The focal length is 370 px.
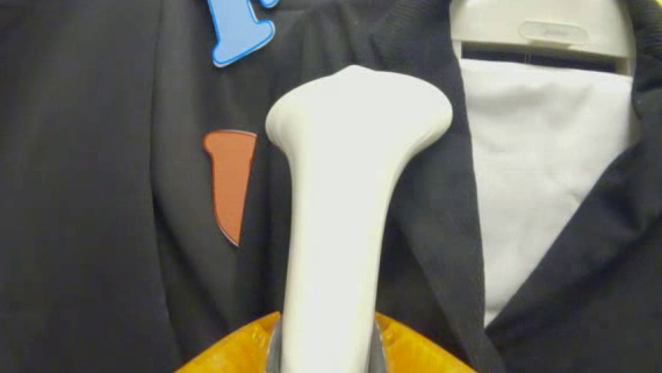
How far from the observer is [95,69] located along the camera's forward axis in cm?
63.0

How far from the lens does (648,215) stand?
148mm

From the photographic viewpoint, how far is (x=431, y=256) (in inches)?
7.70

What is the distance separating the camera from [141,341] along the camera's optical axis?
2.576 feet

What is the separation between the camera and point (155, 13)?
719 millimetres

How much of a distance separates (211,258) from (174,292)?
195mm

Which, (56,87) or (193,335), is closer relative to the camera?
(56,87)

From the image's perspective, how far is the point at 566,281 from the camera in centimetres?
17.9

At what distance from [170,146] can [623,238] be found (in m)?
0.817

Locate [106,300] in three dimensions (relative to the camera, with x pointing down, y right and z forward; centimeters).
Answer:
(30.7, -51.3, 70.8)

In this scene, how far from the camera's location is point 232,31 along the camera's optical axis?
2.325ft

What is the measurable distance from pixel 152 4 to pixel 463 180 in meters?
0.857

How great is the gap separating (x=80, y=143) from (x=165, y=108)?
22.0cm

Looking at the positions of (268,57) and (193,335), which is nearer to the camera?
(268,57)

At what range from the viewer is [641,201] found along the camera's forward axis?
0.488 feet

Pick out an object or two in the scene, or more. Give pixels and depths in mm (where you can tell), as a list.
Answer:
- cream-white garment steamer [338, 209]: 133 mm
- white hanger [538, 6]
- white board [547, 162]: 192 mm
- black jacket [656, 209]

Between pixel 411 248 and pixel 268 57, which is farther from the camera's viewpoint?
pixel 268 57

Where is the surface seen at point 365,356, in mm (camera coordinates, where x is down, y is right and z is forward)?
(64, 11, 110)
